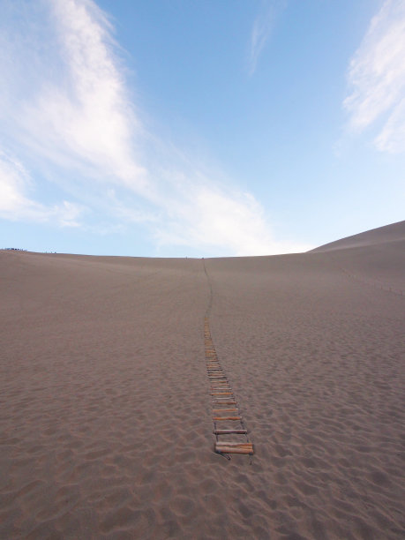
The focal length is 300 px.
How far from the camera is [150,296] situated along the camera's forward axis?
2220cm

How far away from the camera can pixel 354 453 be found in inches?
185

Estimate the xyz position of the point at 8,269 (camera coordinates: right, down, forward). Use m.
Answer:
(-16.20, -0.04, 25.34)

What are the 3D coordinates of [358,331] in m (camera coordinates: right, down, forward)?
(6.51, 2.56, 12.66)

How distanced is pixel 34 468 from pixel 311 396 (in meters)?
5.45

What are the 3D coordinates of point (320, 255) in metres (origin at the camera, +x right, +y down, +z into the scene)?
(16.35, -2.01, 42.00)

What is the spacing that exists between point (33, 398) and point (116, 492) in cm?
382

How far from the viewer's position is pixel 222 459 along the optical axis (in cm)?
459

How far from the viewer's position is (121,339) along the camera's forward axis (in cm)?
1202

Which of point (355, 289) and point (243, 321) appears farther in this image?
point (355, 289)

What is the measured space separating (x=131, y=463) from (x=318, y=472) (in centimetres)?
270

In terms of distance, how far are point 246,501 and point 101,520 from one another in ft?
5.66

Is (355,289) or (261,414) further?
(355,289)

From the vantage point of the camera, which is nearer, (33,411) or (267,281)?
(33,411)

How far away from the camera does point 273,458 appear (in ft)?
15.1

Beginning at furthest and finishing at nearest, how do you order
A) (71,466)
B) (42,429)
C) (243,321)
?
(243,321) → (42,429) → (71,466)

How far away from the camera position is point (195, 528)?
3365mm

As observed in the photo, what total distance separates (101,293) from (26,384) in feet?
48.5

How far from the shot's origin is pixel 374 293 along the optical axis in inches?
851

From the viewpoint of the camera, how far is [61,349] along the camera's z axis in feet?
34.6

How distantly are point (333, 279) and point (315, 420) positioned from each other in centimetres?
2486

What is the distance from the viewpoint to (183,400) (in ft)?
22.0

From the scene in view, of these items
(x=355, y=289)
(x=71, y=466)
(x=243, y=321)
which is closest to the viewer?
(x=71, y=466)
